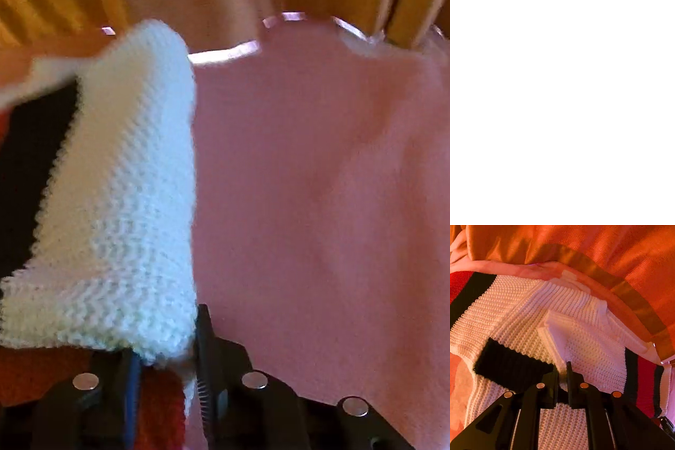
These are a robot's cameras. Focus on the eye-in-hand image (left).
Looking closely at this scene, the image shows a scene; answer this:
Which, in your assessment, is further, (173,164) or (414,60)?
(414,60)

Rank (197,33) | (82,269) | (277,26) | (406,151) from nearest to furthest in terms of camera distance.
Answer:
(82,269) < (406,151) < (197,33) < (277,26)

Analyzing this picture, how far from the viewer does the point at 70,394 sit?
0.061m

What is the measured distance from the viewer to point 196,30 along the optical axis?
0.201 meters

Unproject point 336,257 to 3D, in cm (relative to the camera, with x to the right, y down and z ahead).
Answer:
(4.4, 1.2, 12.5)

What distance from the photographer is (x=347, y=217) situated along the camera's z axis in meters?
0.135

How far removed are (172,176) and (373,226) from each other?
0.086 m

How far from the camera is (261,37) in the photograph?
225mm

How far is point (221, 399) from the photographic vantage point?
7.0cm

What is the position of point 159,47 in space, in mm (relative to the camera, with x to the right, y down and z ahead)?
(-29, -89, 146)

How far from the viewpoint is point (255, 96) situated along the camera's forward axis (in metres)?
0.184

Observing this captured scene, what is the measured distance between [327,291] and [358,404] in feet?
0.177

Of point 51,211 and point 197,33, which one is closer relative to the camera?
point 51,211

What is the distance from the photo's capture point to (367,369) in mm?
102

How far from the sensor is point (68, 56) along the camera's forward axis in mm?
227

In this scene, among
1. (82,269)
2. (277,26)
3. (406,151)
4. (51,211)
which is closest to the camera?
(82,269)

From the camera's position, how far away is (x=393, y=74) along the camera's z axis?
0.194 m

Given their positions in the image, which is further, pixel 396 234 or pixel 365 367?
pixel 396 234

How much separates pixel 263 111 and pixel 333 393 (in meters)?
0.143

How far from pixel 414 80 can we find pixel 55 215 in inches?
9.30

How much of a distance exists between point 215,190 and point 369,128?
9.5 centimetres

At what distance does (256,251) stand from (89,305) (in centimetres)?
6.7

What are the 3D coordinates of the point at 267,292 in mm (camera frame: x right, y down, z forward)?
(16, 24, 119)
